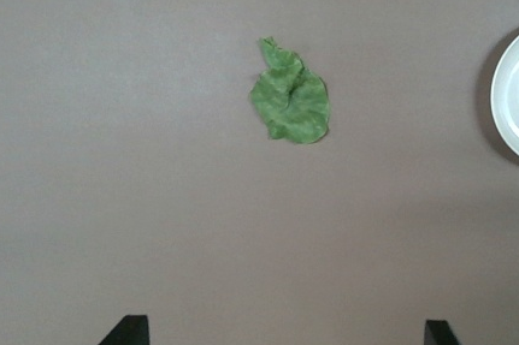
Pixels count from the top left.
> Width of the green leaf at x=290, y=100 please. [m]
0.097 meters
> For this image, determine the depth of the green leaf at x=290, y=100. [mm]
614 millimeters
